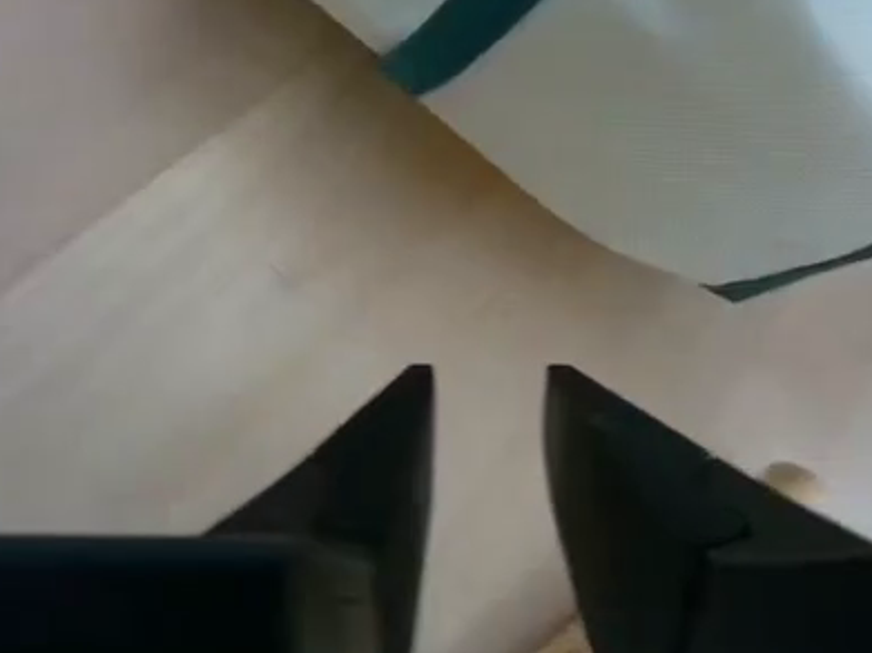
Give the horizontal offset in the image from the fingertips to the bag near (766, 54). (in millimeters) 40 mm to the right.
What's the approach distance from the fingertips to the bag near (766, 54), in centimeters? 1.3 cm.
